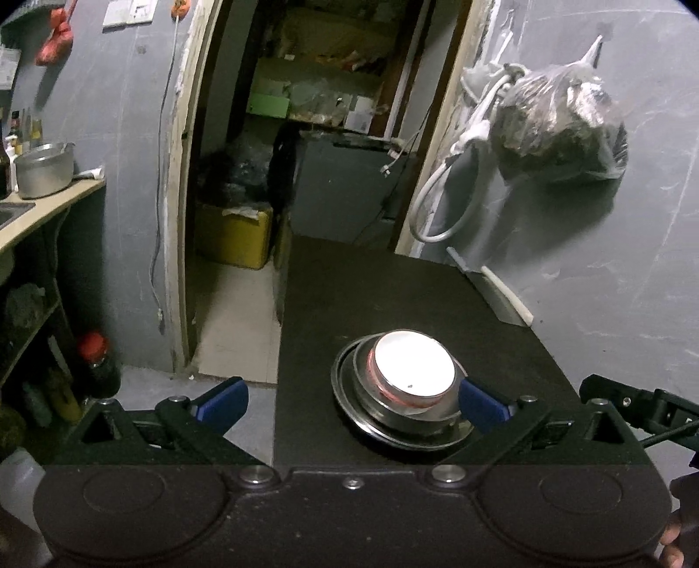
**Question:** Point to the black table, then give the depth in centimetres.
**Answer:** [371, 297], 54 cm

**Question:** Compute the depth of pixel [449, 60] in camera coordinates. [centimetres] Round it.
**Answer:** About 74 cm from the camera.

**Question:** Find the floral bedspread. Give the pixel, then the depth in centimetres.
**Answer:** I don't see any floral bedspread in this image.

